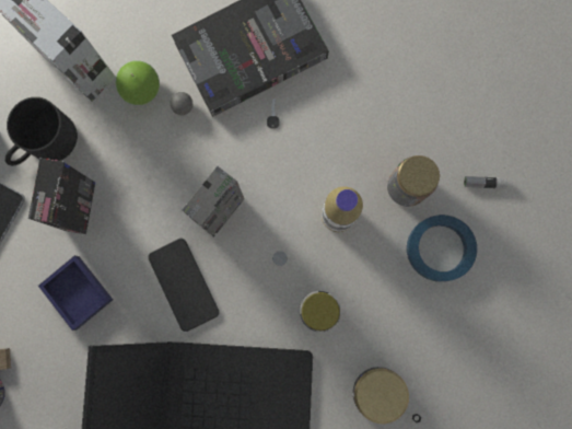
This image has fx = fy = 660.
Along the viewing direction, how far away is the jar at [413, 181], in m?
1.015 m

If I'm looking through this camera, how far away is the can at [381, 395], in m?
1.037 m

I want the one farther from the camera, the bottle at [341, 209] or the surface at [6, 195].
the surface at [6, 195]

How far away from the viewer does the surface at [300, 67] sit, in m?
1.119 m

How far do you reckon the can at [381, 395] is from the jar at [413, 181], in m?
0.336 m

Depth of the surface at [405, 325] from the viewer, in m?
1.086 m

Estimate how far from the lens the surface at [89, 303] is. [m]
1.088 m

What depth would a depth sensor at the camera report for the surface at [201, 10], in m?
1.162 m

